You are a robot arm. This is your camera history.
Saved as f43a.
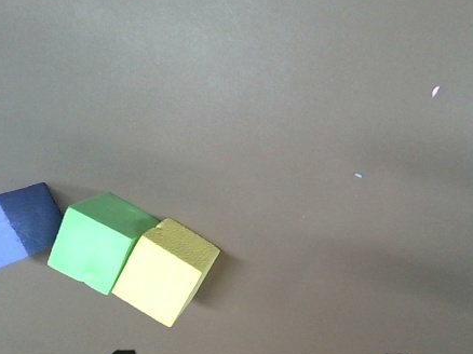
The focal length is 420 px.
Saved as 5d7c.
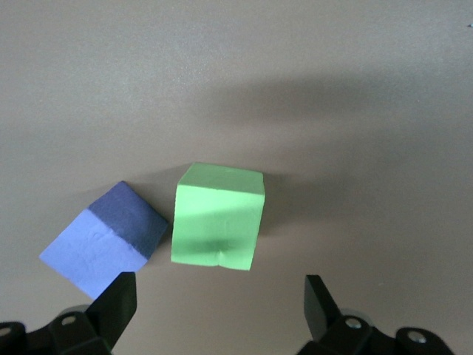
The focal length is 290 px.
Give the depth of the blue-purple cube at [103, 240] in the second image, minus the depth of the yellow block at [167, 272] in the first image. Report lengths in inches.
-6 inches
